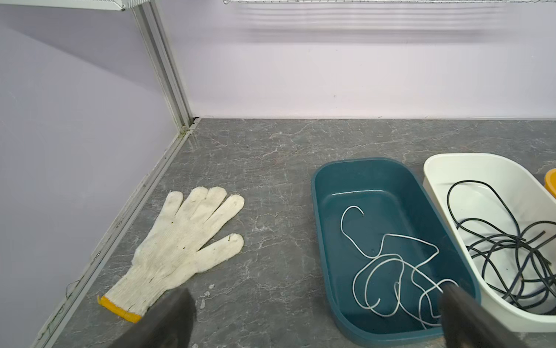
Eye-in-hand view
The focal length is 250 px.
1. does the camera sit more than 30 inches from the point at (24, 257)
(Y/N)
N.
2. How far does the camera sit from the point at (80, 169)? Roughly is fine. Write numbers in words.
Seventeen inches.
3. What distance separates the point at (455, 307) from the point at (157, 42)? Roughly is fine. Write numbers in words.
Twenty-six inches.
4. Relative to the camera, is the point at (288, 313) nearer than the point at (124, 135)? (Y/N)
Y.
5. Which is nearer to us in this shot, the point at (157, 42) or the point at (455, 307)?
The point at (455, 307).
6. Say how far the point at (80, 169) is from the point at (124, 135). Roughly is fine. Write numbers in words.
Four inches.
